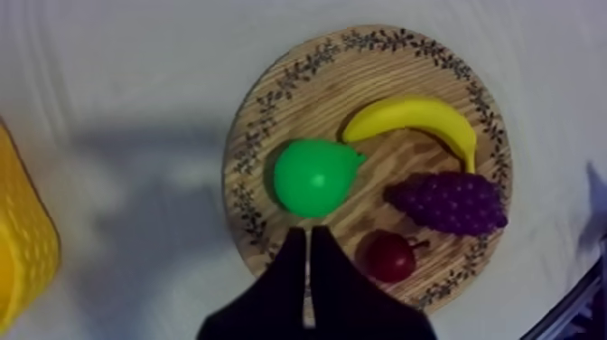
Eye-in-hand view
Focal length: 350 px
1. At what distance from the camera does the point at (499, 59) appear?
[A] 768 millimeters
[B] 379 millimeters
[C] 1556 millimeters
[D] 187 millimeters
[B]
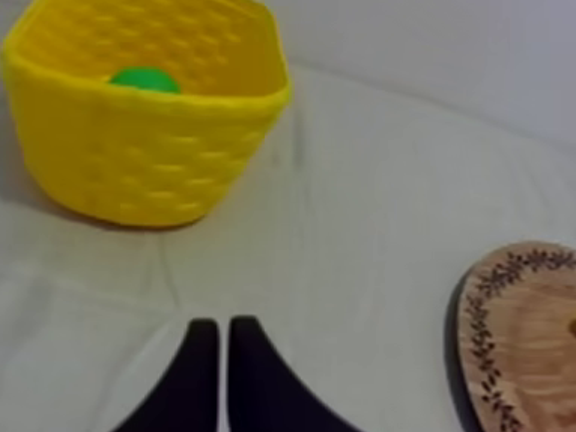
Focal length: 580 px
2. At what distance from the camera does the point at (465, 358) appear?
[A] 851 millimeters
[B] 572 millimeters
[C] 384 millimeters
[C]
